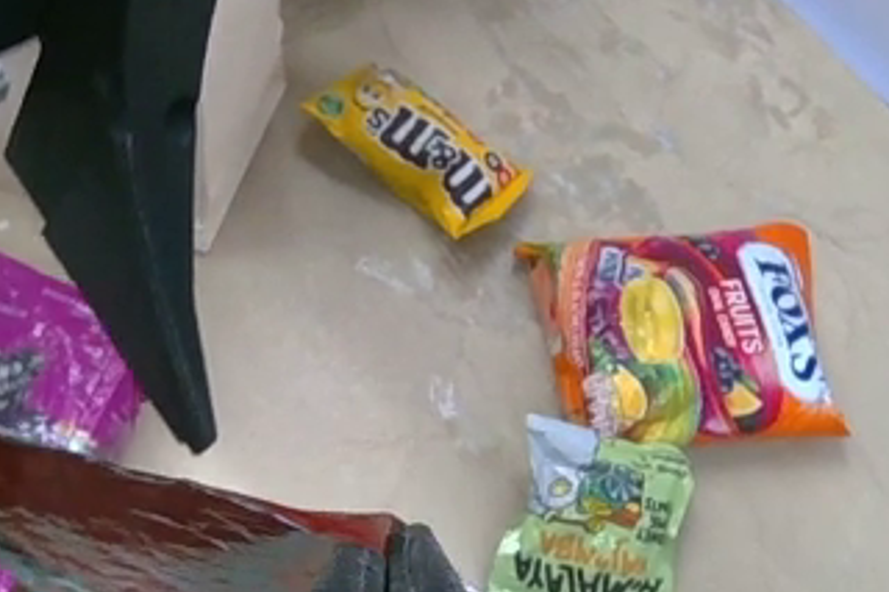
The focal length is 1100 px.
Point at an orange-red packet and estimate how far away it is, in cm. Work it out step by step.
Location: (684, 337)
Edges: (554, 351), (811, 328)
Apparent size = √((811 − 554)² + (351 − 328)²) = 258 px
Real size ≈ 13.0 cm
Distance from the camera = focal length × real size / apparent size = 1100 × 13.0 / 258 = 55.4 cm
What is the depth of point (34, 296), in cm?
47.4
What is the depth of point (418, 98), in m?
0.575
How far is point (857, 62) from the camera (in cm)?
66.5
